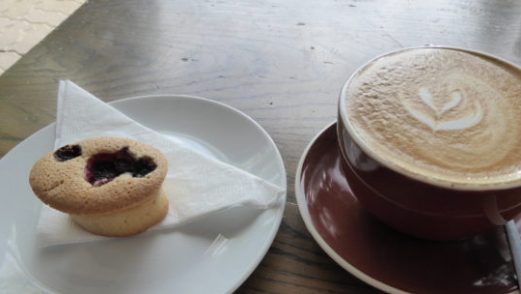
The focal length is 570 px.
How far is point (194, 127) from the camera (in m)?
0.409
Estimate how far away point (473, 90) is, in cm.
32.6
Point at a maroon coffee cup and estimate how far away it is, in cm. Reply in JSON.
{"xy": [435, 194], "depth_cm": 27.9}
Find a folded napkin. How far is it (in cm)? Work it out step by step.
Pixel: (179, 185)
Opposite edges: (56, 144), (278, 202)
Span in the image = √((278 − 56)² + (202 − 144)²) = 229 px
True span ≈ 14.6 cm
Distance = focal length × true span ÷ span in the image = 570 × 14.6 ÷ 229 = 36.3 cm
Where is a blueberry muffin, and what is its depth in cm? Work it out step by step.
Pixel: (104, 185)
Opposite edges: (30, 173), (164, 193)
Span in the image = √((164 − 30)² + (193 − 173)²) = 135 px
True span ≈ 8.2 cm
Distance = focal length × true span ÷ span in the image = 570 × 8.2 ÷ 135 = 34.6 cm
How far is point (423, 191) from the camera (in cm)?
28.1
